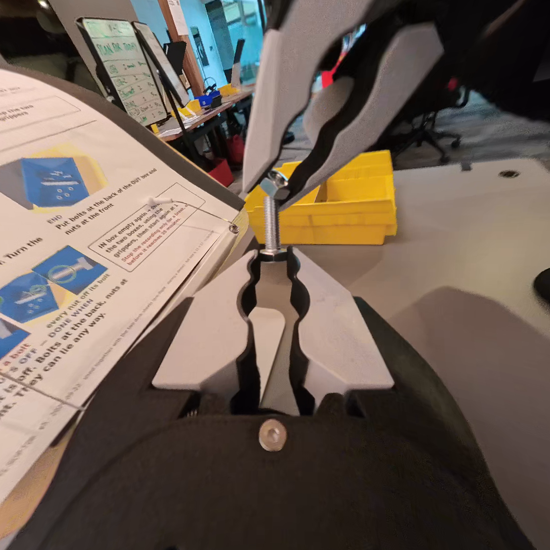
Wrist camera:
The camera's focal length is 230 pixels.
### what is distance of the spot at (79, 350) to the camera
It's 16.2 cm away.

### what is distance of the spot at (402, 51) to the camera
It's 10.0 cm away.

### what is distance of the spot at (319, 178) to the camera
It's 12.5 cm away.

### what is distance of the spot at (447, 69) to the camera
It's 10.9 cm away.

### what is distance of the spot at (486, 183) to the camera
It's 51.2 cm away.

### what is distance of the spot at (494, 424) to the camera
It's 23.0 cm away.

